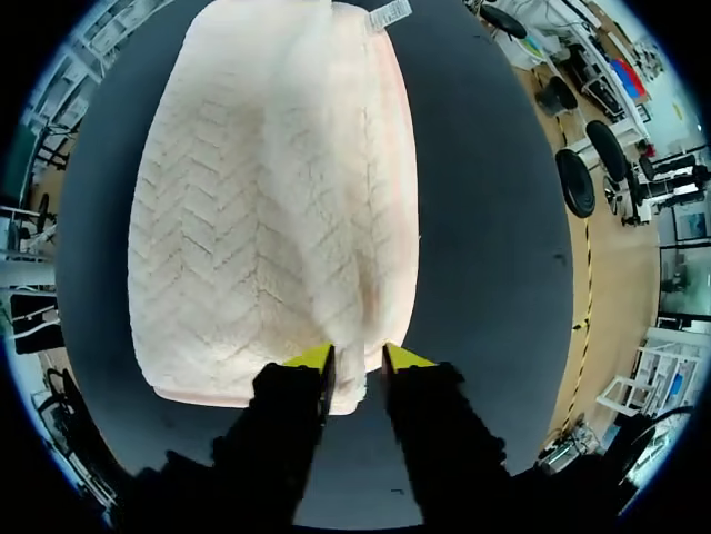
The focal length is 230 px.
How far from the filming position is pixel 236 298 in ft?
0.385

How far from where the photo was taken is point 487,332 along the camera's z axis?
0.496ft

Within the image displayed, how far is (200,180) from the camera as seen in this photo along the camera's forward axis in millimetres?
116

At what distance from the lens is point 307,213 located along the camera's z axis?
0.122 m

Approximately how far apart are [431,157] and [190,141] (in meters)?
0.174

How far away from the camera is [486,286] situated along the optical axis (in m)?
0.151

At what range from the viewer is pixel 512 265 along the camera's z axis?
154 mm

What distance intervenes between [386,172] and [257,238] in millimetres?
85

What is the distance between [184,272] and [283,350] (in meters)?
0.076

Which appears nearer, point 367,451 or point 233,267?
point 233,267

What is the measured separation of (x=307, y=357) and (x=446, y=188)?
0.446ft

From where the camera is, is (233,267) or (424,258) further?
(424,258)

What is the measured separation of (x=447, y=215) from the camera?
0.490 ft

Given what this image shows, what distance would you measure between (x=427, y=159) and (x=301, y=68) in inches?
4.50

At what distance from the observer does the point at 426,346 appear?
147mm

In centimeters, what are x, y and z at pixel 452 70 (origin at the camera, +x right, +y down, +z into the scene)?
(8.7, -18.2, 15.3)

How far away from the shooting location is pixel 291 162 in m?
0.121

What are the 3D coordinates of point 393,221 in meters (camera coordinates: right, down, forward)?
(0.019, -0.024, 0.135)

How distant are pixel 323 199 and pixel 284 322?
2.77 inches

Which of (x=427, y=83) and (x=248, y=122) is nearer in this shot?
(x=248, y=122)

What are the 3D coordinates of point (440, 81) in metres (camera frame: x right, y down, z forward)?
(0.070, -0.159, 0.151)
